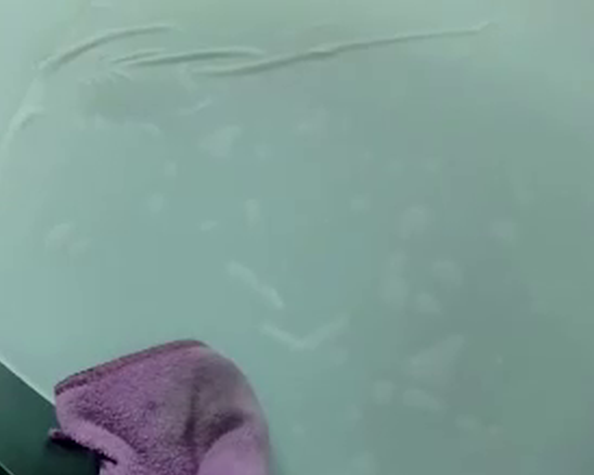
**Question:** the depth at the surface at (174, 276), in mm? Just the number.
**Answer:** 139

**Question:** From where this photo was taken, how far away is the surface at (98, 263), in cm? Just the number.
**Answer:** 14.3

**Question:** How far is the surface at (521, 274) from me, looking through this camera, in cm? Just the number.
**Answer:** 13.3

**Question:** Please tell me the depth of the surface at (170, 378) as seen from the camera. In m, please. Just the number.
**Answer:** 0.104

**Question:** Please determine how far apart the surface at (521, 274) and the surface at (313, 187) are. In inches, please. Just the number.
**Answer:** 3.8

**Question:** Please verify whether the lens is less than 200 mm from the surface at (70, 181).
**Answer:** yes

